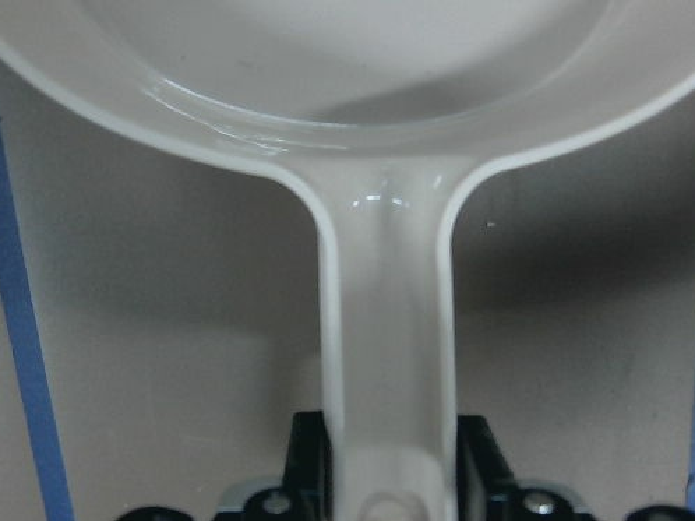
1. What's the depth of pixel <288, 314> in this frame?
It's roughly 22.1cm from the lens.
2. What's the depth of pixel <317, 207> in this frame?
It's roughly 15.8cm from the lens.
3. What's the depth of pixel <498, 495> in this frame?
It's roughly 11.5cm from the lens.
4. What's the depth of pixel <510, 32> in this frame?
It's roughly 20.7cm from the lens.
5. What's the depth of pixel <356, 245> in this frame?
It's roughly 15.9cm from the lens.
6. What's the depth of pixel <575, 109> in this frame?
It's roughly 17.7cm from the lens.
